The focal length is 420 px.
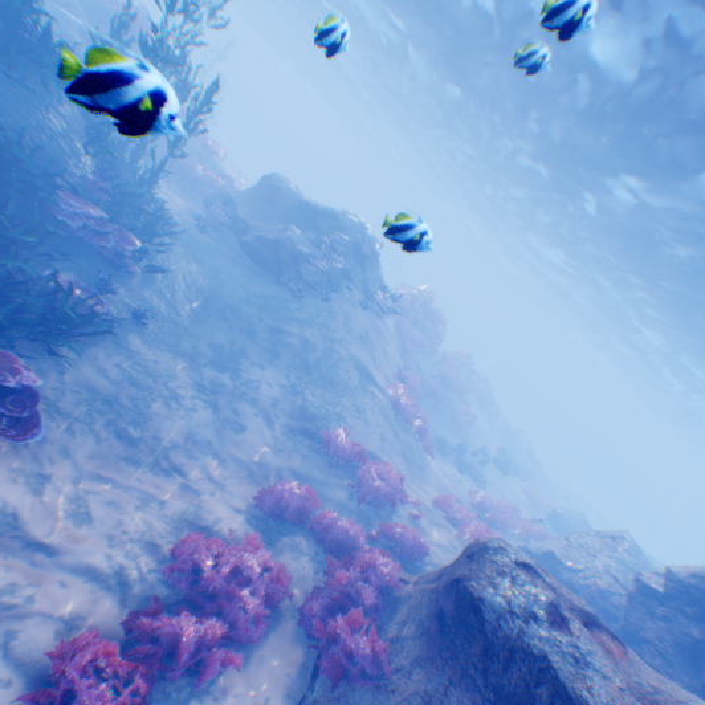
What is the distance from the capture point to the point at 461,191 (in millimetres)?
40117

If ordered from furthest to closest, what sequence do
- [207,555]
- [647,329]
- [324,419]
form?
[647,329]
[324,419]
[207,555]

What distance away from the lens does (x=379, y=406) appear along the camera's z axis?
15.5 meters

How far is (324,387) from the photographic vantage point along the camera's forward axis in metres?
14.0

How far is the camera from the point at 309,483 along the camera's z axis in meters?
10.9

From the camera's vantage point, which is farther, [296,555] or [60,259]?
[60,259]

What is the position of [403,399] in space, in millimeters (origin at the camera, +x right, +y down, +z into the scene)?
(1919, 1880, 16420)

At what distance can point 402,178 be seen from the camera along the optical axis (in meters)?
60.7

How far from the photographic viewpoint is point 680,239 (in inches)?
713

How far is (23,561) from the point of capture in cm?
553

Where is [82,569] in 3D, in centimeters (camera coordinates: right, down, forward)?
(-408, 329, 596)

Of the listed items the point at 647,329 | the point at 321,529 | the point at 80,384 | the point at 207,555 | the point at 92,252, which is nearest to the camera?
the point at 207,555

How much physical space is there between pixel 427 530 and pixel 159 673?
7703mm

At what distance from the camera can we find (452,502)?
13.9 m

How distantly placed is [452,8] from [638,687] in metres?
21.4

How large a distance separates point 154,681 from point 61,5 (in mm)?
23258

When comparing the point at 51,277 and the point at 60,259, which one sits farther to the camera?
the point at 60,259

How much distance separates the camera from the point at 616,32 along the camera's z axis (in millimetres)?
12455

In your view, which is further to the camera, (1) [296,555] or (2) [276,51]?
(2) [276,51]

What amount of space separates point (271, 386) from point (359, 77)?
33255 millimetres

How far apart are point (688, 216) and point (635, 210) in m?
2.75

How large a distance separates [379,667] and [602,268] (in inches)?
1096

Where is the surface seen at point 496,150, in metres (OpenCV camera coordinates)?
(8.16, -11.49, 25.82)
